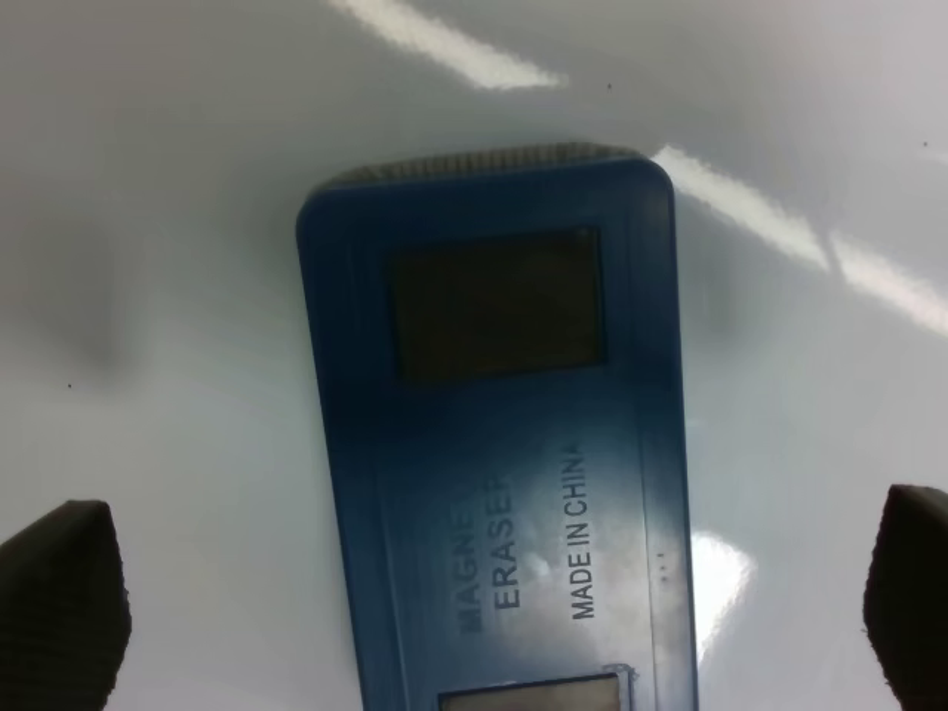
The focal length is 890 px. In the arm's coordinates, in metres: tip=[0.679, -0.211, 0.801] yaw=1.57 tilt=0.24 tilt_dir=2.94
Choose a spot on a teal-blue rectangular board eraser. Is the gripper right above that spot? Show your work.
Teal-blue rectangular board eraser: pixel (504, 446)
Spot straight below the gripper: (497, 555)
Offset right in the image ~ 0.001 m
Offset up in the image ~ 0.017 m
Image right, in the arm's axes = (cos(yaw), sin(yaw)) = (cos(1.57), sin(1.57)) = (0.001, 1.000)
Image up, in the arm's axes = (-sin(yaw), cos(yaw)) = (-1.000, 0.001)
Move = offset right * image right + offset up * image up = 0.001 * (0.001, 1.000) + 0.017 * (-1.000, 0.001) = (-0.017, 0.001) m
Goal = tip + move = (0.679, -0.211) + (-0.017, 0.001) = (0.662, -0.210) m
Length of the move = sqrt((-0.017)**2 + 0.001**2) = 0.017 m
Lined up (within 0.02 m)? 0.017 < 0.02, so yes
